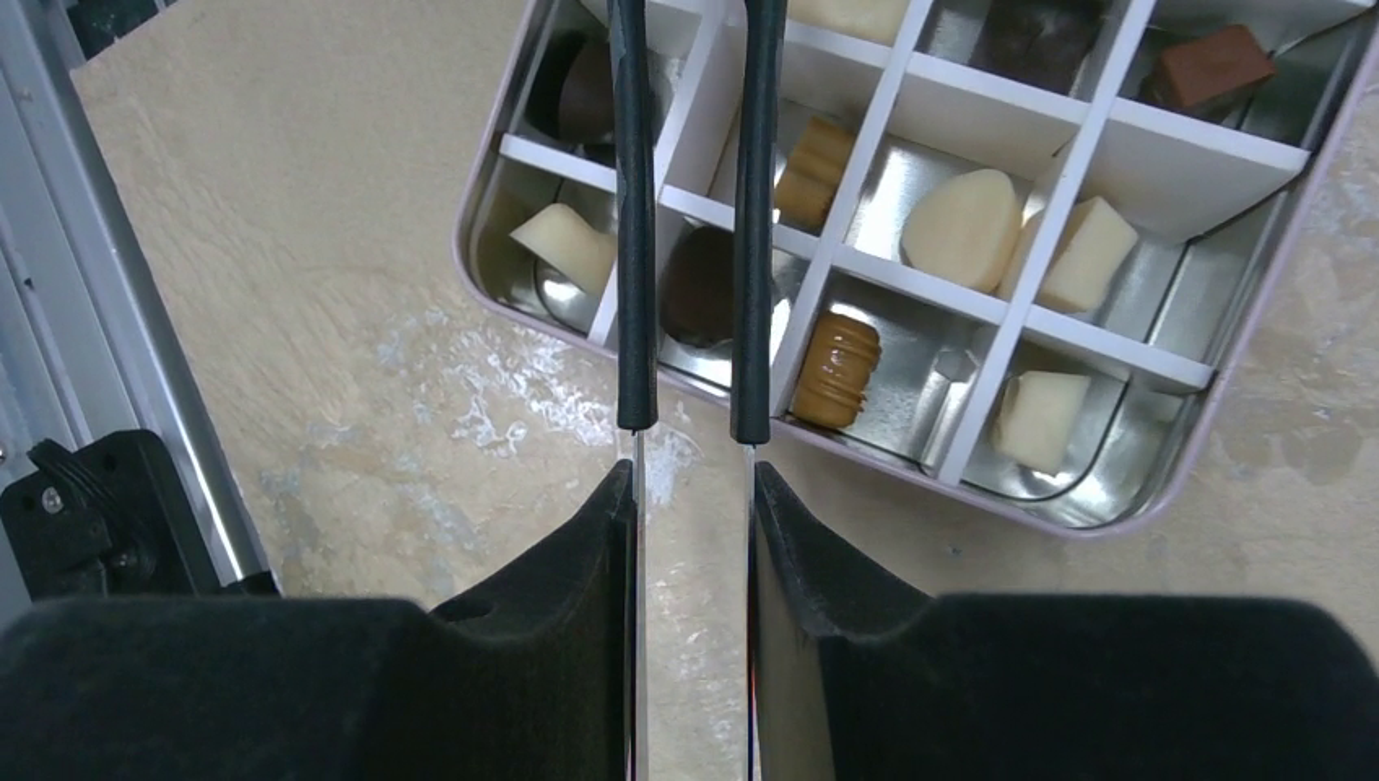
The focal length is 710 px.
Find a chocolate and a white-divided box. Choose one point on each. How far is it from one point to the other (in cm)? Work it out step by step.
Chocolate: pixel (1213, 69), depth ≈ 16.2 cm
White-divided box: pixel (1209, 183), depth ≈ 16.4 cm
Offset across the image ≈ 2.6 cm
Depth offset = 16.4 - 16.2 = 0.2 cm
Distance = √(offset across the image² + depth offset²) = √(2.6² + 0.2²) = 2.6 cm
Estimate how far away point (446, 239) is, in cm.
24.2
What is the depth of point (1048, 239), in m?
0.16
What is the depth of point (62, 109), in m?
0.27
